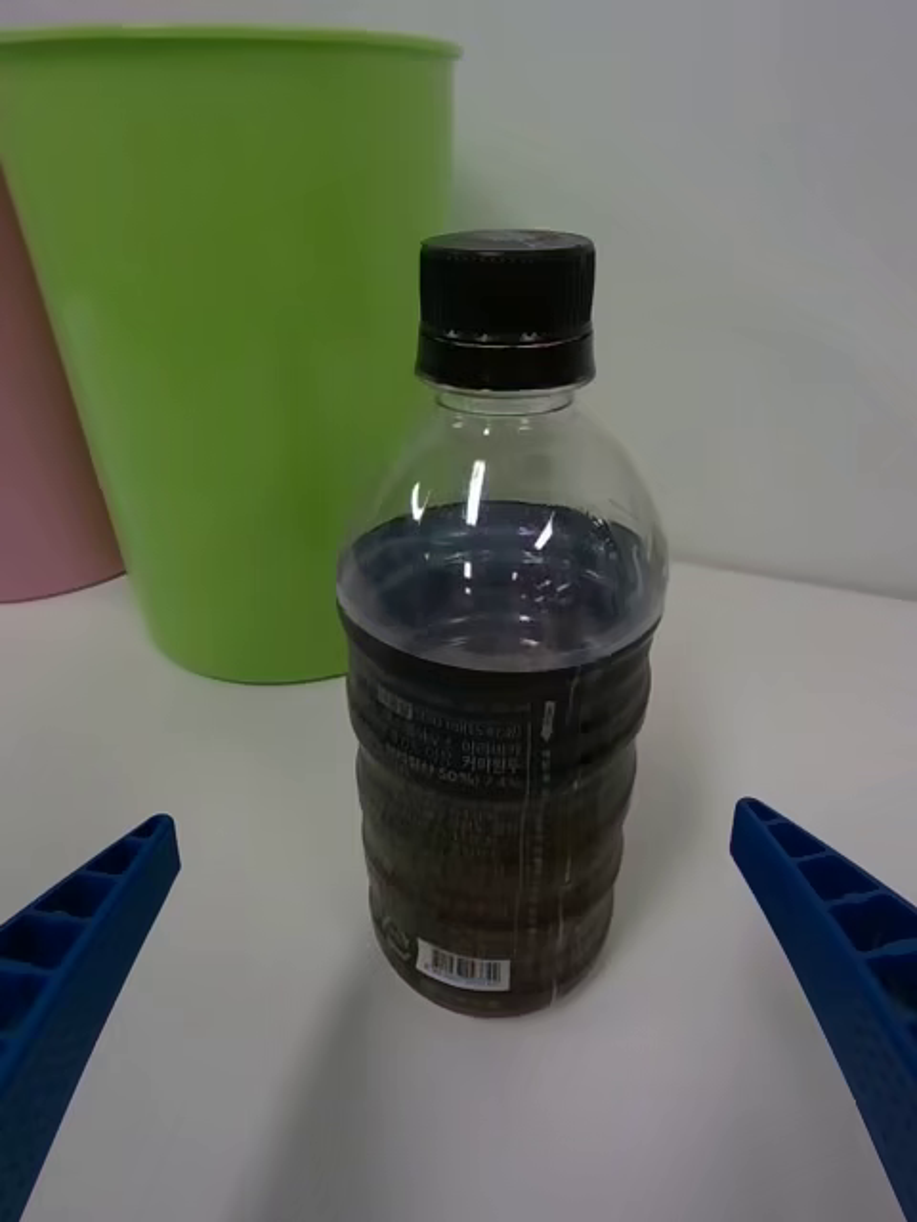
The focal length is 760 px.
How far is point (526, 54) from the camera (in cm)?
30.9
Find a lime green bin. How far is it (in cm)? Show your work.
Pixel: (239, 344)
Opposite edges: (229, 29), (229, 680)
Size in the image = 680 - 29 = 651 px
Physical size: about 21.9 cm
Distance from the camera = focal length * physical size / size in the image = 760 * 21.9 / 651 = 25.6 cm
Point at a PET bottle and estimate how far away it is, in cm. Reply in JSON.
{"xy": [501, 650], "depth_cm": 13.1}
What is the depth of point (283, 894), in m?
0.230
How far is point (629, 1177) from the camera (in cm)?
16.6
